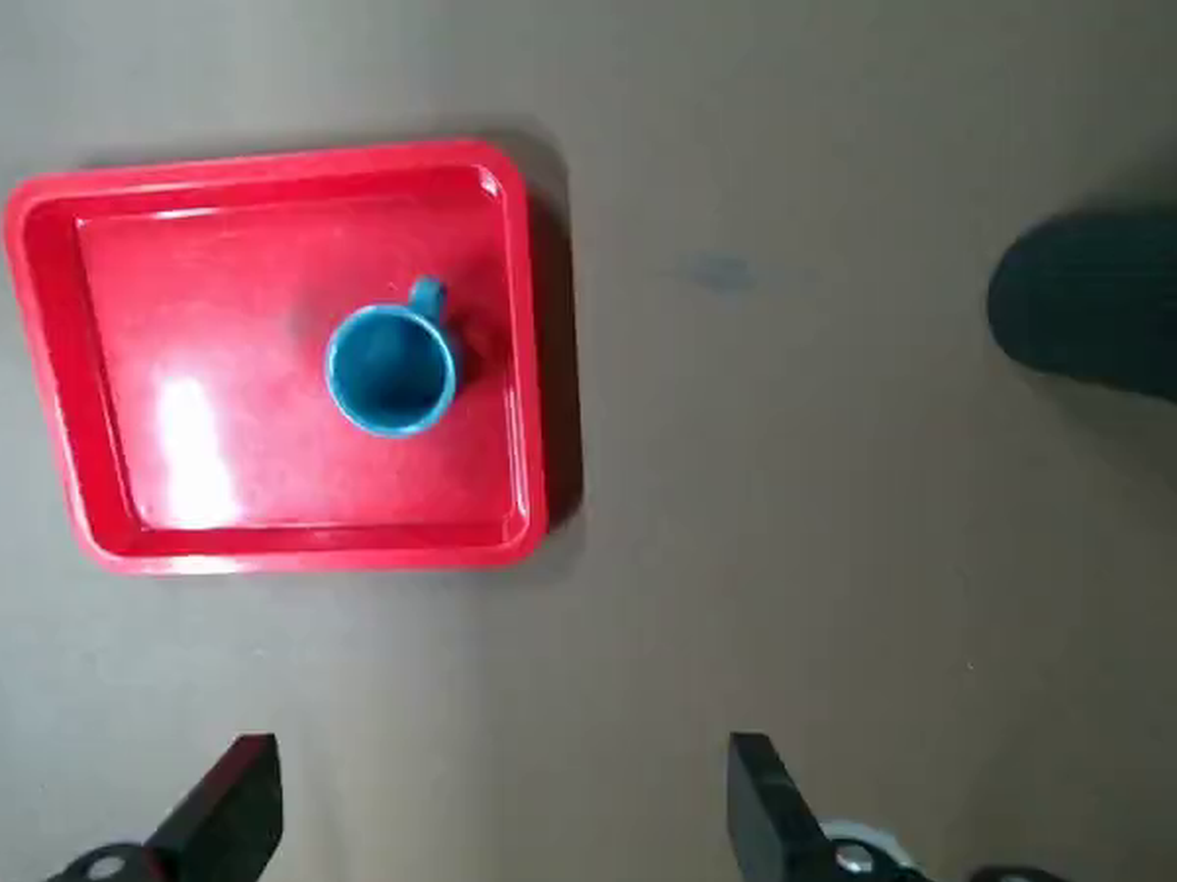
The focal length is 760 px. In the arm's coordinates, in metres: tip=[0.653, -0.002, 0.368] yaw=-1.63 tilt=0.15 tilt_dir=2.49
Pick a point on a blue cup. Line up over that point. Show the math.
Blue cup: at (389, 363)
Spot straight below the gripper: (587, 425)
Gap right in the image ≈ -0.128 m
Gap up in the image ≈ 0.043 m
Image right, in the arm's axes = (cos(yaw), sin(yaw)) = (cos(-1.63), sin(-1.63)) = (-0.059, -0.998)
Image up, in the arm's axes = (-sin(yaw), cos(yaw)) = (0.998, -0.059)
Move = gap right × image right + gap up × image up = -0.128 × (-0.059, -0.998) + 0.043 × (0.998, -0.059) = (0.050, 0.125) m
New position = tip + move = (0.653, -0.002) + (0.050, 0.125) = (0.703, 0.123) m
Distance to move = √(0.050² + 0.125²) = 0.135 m
Lined up already (within 0.02 m)? 0.135 ≥ 0.02, so no
